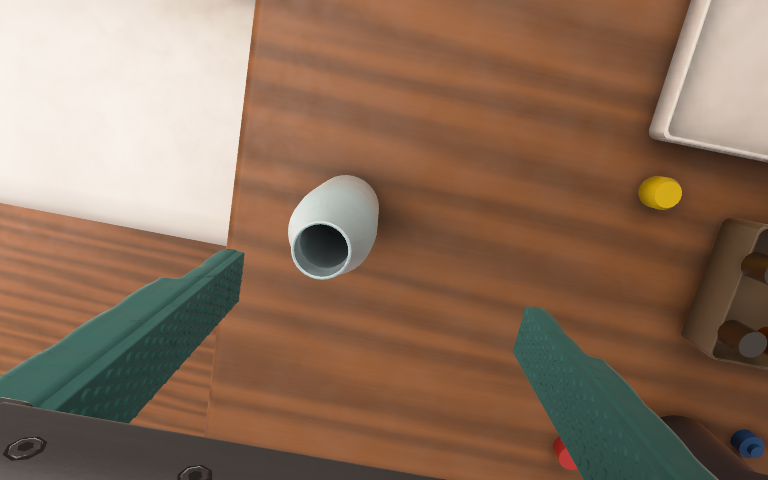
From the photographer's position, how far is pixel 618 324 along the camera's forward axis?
49.9 centimetres

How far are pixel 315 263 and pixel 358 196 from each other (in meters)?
0.066

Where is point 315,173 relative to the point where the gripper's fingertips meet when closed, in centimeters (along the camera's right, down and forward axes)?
(-7.0, -9.8, 25.8)

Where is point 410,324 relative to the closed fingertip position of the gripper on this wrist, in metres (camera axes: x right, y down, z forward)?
(0.031, 0.065, 0.295)

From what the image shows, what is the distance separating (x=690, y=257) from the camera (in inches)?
18.89

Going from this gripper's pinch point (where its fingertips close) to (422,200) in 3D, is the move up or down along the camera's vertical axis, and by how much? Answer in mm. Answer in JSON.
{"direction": "up", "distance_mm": 70}

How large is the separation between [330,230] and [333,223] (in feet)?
0.599

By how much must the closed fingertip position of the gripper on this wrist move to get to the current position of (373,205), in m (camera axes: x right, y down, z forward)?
(-0.008, -0.059, 0.180)

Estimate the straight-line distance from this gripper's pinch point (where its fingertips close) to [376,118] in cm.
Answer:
28.7

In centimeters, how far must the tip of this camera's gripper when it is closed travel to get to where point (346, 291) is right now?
29.2

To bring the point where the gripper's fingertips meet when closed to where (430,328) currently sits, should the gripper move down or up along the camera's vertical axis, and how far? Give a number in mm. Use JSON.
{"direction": "down", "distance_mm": 70}

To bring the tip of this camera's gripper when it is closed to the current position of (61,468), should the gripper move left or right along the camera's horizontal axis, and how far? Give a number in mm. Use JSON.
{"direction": "left", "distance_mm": 43}

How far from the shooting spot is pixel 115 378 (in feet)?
0.354

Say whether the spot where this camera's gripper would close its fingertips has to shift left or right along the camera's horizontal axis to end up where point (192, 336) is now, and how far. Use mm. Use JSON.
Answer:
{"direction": "left", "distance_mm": 65}

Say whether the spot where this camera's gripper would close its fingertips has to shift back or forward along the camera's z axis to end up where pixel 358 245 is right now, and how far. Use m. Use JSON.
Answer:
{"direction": "forward", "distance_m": 0.117}

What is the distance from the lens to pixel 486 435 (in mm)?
533

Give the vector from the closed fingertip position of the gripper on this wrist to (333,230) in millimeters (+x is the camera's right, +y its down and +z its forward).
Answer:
(-52, -39, 269)

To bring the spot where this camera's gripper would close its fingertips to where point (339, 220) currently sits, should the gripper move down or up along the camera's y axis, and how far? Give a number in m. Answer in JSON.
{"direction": "up", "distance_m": 0.042}

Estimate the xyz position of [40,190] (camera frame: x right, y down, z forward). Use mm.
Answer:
(-581, -84, 759)
